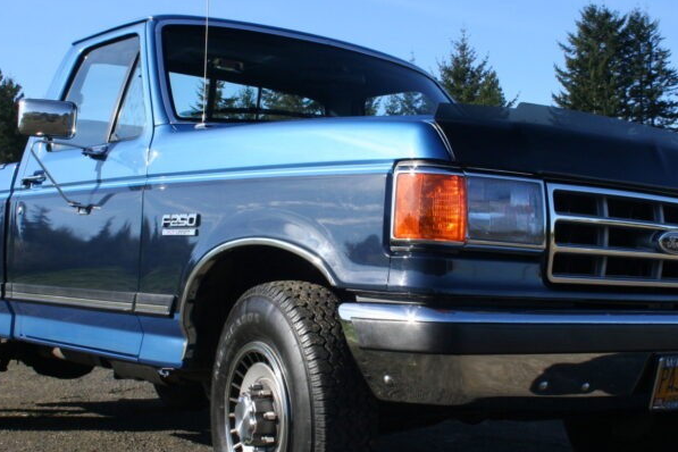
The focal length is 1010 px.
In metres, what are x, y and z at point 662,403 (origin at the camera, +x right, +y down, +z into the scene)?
(1.06, 0.58, 3.29)

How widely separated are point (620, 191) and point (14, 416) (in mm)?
4456

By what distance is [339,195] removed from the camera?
10.5 feet

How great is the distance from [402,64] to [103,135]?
168 cm

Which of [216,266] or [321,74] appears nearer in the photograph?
[216,266]

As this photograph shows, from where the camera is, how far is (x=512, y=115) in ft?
11.0

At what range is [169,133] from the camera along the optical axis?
4.16 meters

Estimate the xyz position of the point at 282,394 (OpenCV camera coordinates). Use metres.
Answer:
(-0.18, 0.54, 3.24)

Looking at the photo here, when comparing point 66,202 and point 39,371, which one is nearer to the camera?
point 66,202

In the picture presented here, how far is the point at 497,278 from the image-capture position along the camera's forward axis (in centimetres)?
302

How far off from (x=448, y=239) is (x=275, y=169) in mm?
802

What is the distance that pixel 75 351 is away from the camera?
15.4 ft

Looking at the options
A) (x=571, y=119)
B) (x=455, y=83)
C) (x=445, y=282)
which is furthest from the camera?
(x=455, y=83)

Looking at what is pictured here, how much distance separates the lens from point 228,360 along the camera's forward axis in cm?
351

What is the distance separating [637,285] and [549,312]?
452mm

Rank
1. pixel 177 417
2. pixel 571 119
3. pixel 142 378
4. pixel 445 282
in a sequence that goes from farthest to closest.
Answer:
pixel 177 417, pixel 142 378, pixel 571 119, pixel 445 282

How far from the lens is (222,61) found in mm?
4713

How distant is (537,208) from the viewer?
122 inches

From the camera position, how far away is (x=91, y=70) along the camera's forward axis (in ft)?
17.1

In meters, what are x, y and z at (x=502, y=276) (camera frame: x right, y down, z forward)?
(0.49, 0.15, 3.02)

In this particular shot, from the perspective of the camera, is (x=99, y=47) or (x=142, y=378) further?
(x=99, y=47)

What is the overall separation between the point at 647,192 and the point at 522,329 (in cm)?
81

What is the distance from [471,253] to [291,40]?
2382 millimetres
